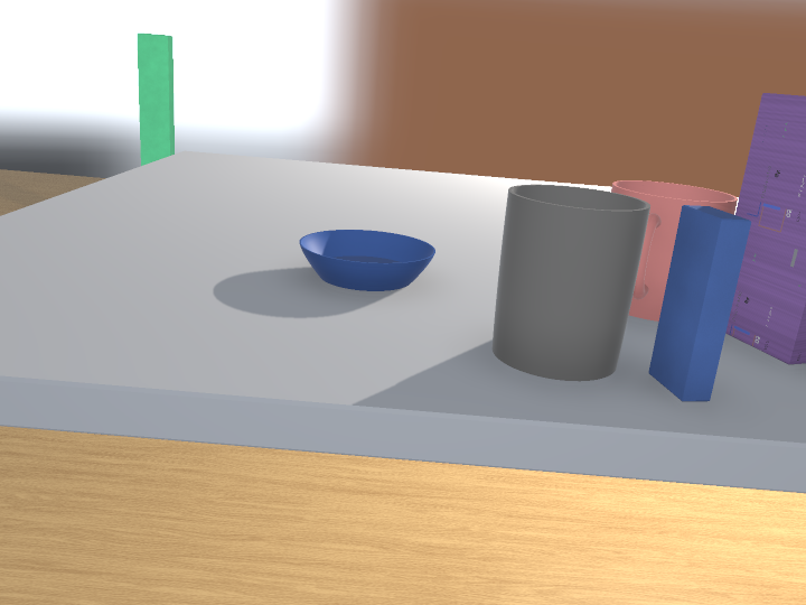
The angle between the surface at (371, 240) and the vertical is 29°.
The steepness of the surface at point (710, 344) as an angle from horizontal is 90°.
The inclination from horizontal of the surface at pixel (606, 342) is 88°.
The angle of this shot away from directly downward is 72°.
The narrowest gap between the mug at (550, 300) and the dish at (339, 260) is 10.0 cm.
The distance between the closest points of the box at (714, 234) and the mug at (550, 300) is 1.7 cm.
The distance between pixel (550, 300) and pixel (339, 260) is 19.1 cm.
